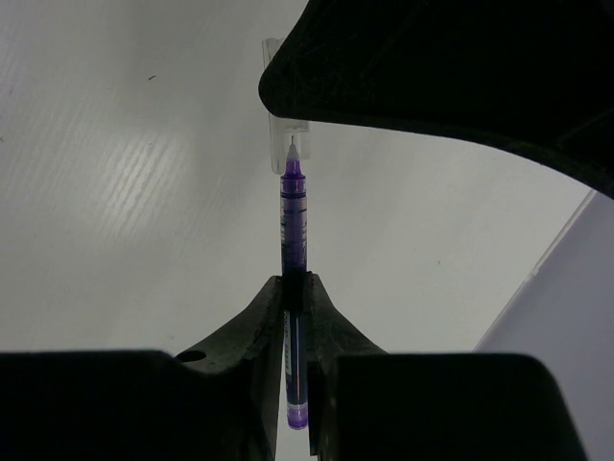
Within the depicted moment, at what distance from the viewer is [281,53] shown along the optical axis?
4.49 inches

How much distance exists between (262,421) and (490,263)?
50.4 cm

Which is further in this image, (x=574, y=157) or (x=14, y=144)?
(x=14, y=144)

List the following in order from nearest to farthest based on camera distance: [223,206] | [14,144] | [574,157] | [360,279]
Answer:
[574,157] → [14,144] → [223,206] → [360,279]

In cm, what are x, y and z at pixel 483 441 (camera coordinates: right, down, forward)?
(1.3, 1.6, 2.9)

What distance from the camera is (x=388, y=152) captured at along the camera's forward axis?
0.355 metres

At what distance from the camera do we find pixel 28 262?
0.890ft

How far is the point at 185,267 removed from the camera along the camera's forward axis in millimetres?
324

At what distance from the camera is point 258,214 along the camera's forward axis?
0.330 m

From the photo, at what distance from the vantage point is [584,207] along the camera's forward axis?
0.540 meters

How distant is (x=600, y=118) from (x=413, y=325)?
17.71 inches

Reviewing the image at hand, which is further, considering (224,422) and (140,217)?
(140,217)

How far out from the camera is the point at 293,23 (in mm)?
273

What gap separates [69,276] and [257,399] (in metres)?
0.289

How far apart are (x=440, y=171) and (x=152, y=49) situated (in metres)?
0.286

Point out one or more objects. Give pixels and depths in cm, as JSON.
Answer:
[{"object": "cap", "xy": [289, 144], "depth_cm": 13.5}]

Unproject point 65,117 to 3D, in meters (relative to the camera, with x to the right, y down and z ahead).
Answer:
(-0.158, -0.075, 0.243)

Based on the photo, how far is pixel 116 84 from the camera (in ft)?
0.805
